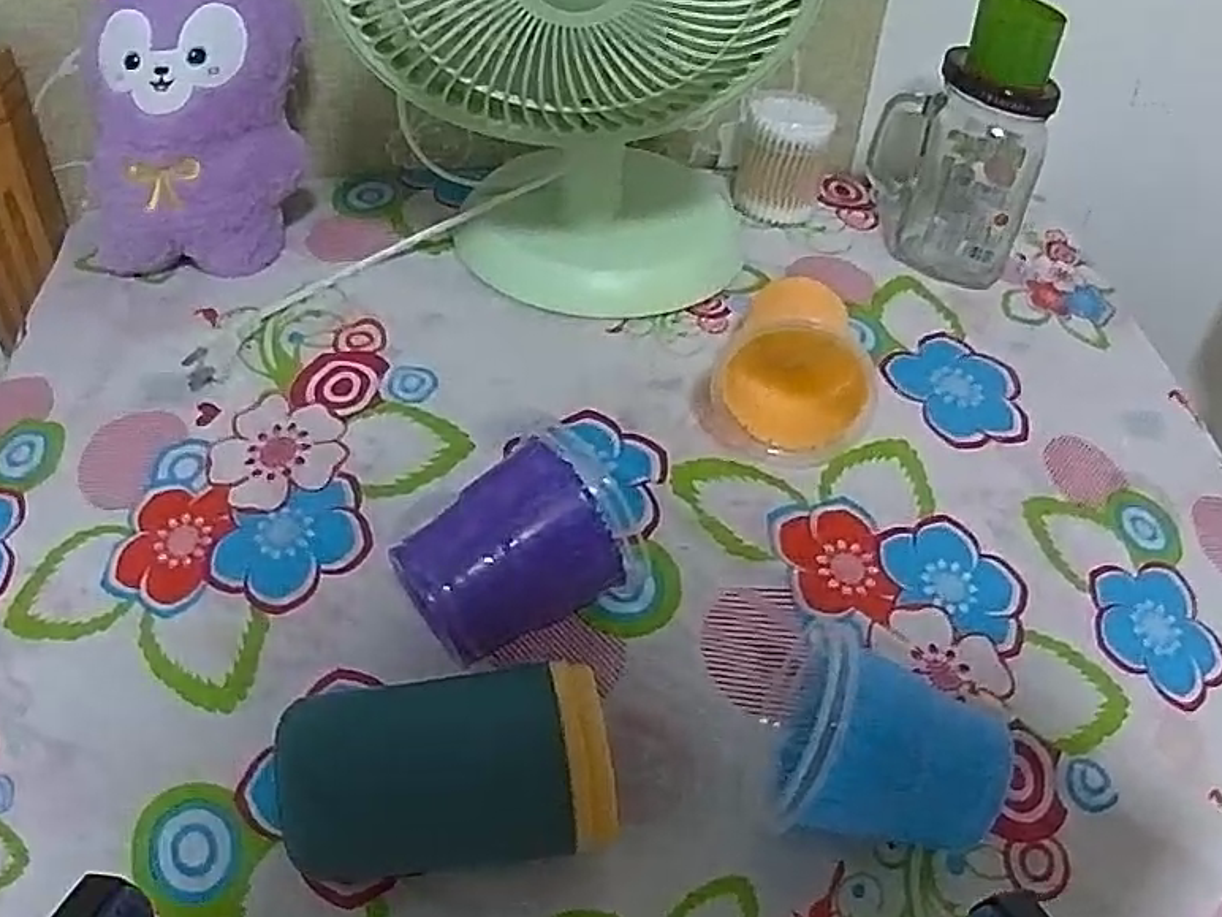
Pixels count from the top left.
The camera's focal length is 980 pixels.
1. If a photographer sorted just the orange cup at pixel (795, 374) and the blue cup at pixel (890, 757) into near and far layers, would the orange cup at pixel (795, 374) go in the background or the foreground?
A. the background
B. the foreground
A. the background
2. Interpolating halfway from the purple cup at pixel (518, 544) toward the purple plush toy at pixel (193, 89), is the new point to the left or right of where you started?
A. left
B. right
A. left
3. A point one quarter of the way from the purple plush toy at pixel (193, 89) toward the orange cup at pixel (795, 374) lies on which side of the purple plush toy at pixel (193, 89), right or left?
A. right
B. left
A. right
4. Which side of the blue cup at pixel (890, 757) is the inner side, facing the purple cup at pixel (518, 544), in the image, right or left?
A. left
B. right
A. left
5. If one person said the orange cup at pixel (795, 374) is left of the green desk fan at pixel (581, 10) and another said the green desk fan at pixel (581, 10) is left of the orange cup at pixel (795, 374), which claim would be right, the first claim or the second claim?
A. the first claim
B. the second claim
B. the second claim
